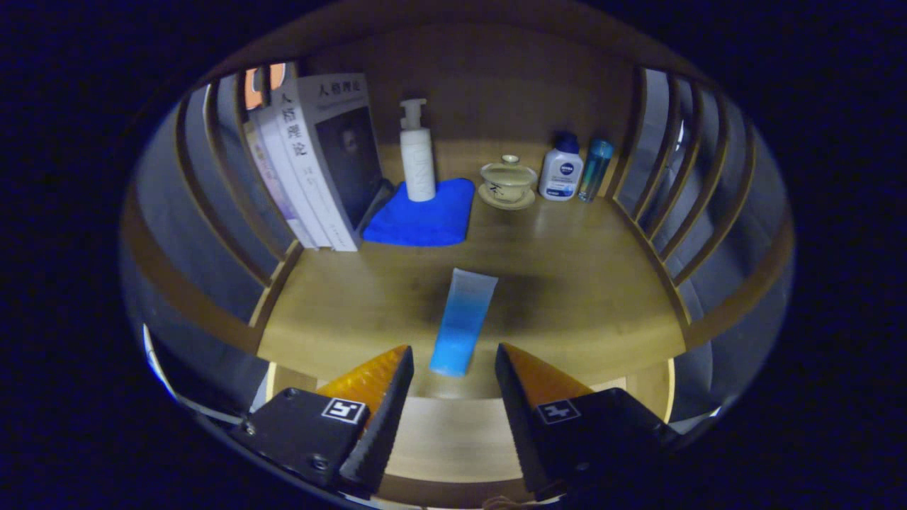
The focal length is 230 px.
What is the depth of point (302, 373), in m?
0.157
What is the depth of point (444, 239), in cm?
27.7
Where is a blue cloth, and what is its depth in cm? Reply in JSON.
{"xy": [411, 224], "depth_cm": 28.3}
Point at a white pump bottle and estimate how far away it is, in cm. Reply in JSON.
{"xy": [414, 135], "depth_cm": 25.5}
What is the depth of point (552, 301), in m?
0.219
